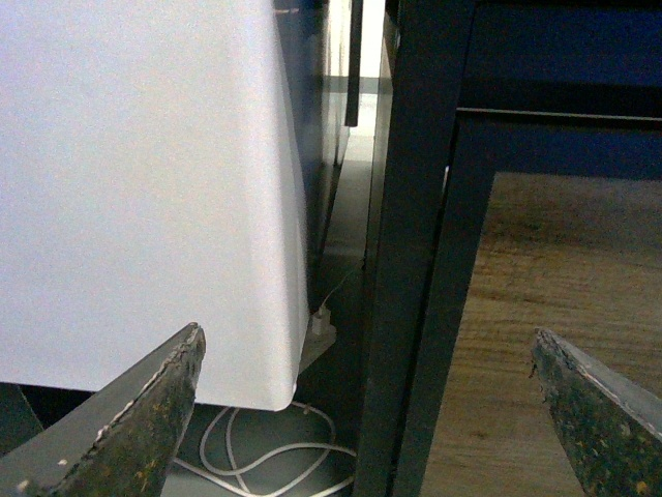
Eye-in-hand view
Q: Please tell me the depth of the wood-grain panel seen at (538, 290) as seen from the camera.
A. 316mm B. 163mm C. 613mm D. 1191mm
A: A. 316mm
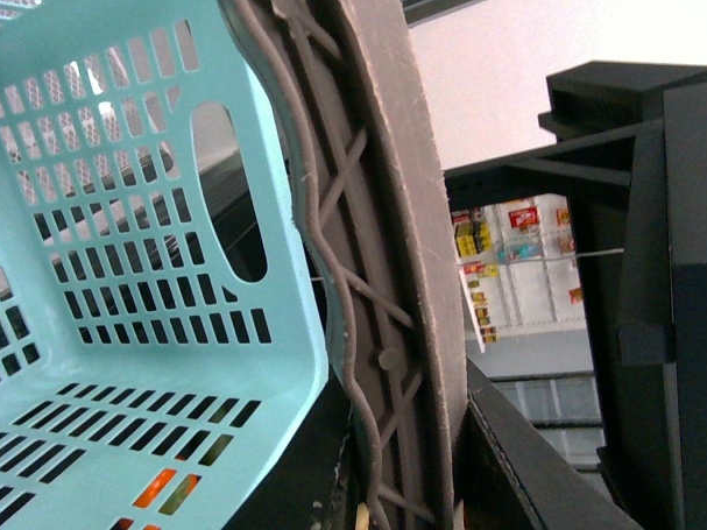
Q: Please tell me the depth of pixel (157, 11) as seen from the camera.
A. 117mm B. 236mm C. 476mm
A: B. 236mm
